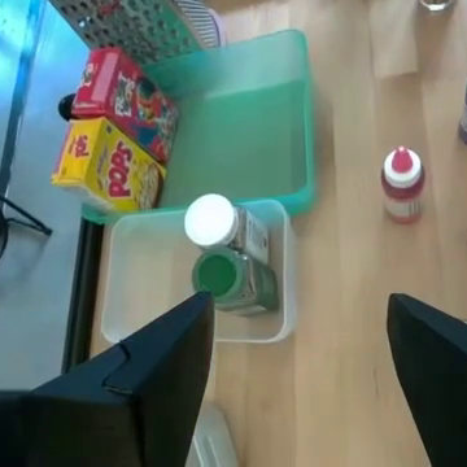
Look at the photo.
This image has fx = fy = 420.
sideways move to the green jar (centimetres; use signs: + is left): 3
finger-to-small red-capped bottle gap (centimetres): 24
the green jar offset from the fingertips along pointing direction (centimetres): 20
